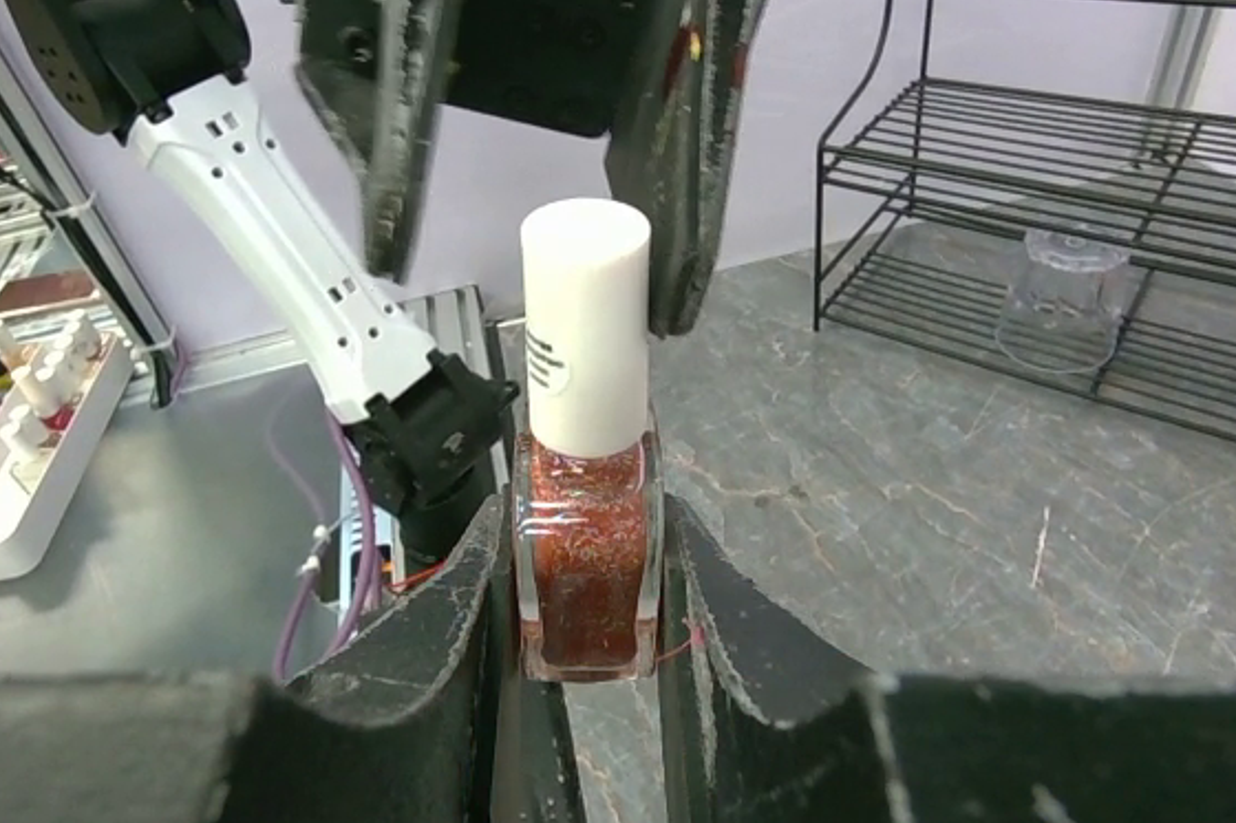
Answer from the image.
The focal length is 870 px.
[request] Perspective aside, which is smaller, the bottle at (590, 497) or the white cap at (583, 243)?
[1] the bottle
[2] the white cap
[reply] [2]
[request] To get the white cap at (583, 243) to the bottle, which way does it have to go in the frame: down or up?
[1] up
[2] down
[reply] [2]
